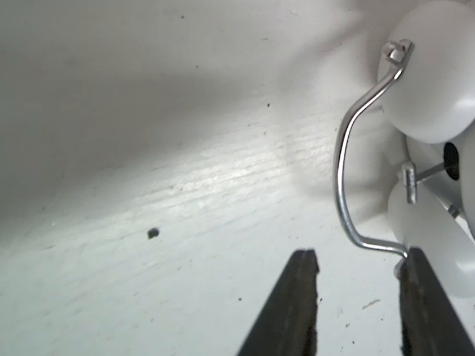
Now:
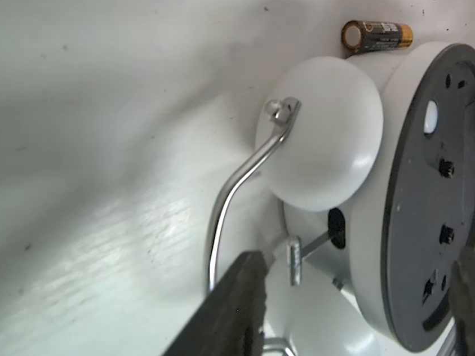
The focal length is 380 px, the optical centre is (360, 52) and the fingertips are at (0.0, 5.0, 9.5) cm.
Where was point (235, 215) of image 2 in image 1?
[359, 141]
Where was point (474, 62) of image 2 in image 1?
out of view
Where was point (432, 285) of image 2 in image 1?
out of view
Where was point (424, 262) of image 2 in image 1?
out of view
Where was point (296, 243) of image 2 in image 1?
[411, 168]
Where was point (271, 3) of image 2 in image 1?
out of view
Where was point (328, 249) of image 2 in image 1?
[443, 178]
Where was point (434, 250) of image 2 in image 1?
out of view
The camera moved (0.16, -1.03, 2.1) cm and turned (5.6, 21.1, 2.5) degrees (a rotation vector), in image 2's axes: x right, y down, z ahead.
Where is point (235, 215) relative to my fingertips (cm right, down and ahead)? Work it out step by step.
In image 1: (359, 141)
Lens distortion: small, but non-square pixels can throw off triangulation
Estimated depth: about 13.7 cm
Right of the camera: about -4.5 cm
Down from the camera: about 5.5 cm
Offset = (right, down, depth) - fingertips = (-4.5, 5.5, 13.7) - (0.0, 5.0, 9.5) = (-4.5, 0.5, 4.2) cm
Would the fingertips close on that exact spot? no
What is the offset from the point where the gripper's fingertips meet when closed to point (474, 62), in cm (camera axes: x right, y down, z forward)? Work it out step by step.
In image 1: out of view, so can't triangulate
Estimated depth: about 16.9 cm
Right of the camera = (x - centre x) * depth / focal length = (474 - 360) * 16.9 / 380 = 5.1 cm
Down from the camera = (y - centre y) * depth / focal length = (62 - 52) * 16.9 / 380 = 0.4 cm
Offset = (right, down, depth) - fingertips = (5.1, 0.4, 16.9) - (0.0, 5.0, 9.5) = (5.1, -4.6, 7.4) cm
Would the fingertips close on that exact spot? no
